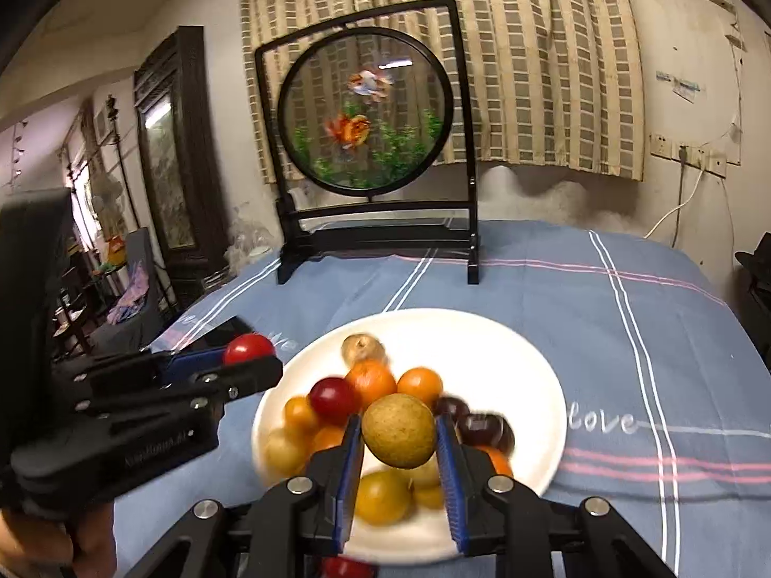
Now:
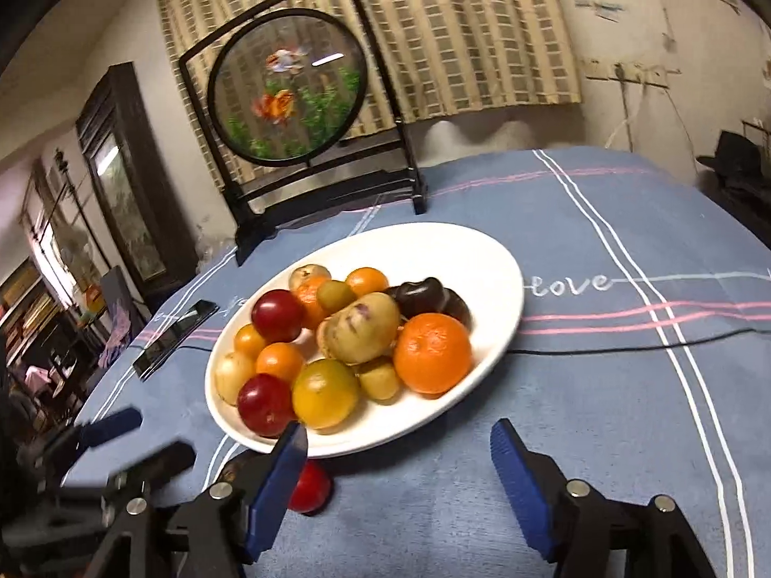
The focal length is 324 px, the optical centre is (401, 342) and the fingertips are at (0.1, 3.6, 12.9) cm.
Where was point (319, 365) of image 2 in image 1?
[378, 477]
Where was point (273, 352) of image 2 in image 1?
[329, 439]
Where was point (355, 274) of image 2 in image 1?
[412, 373]
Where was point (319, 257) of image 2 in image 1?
[372, 324]
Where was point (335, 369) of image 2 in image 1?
[392, 482]
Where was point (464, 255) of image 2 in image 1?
[515, 368]
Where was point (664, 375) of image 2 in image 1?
[651, 527]
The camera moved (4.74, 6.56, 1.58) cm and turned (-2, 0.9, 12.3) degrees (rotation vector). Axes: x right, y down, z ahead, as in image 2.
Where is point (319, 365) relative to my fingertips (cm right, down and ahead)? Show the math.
In image 1: (378, 477)
Lens distortion: too large to triangulate
Estimated depth ≈ 17.8 cm
Right of the camera = (x - centre x) × depth / focal length = (319 - 401) × 17.8 / 324 = -4.5 cm
Down from the camera = (y - centre y) × depth / focal length = (365 - 342) × 17.8 / 324 = 1.3 cm
Offset = (right, down, depth) - fingertips = (-4.5, 1.3, 17.8) - (0.1, 3.6, 12.9) = (-4.6, -2.3, 4.9) cm
Is that point where the fingertips would close? no
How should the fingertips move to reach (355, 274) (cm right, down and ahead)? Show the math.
In image 1: (412, 373)
Lens distortion: small
With the camera's turn undone = (412, 373) rotated by (2, -0.9, -12.3) degrees = (412, 359)
Parallax in y = 359 - 274 = 85 px
Pixels from centre = 359 - 342 = 17 px
Depth = (focal length × move down - pixels from centre × move ahead) / parallax = (324 × 6.56 - 17 × 1.58) / 85 = (2125.44 - 26.86) / 85 = 2098.58 / 85 = 24.7 cm
Right of the camera = (x - centre x) × depth / focal length = (355 - 401) × 24.7 / 324 = -3.5 cm
Down from the camera = (y - centre y) × depth / focal length = (274 - 342) × 24.7 / 324 = -5.2 cm
Offset = (right, down, depth) - fingertips = (-3.5, -5.2, 24.7) - (0.1, 3.6, 12.9) = (-3.6, -8.8, 11.8) cm
Is that point where the fingertips would close? no
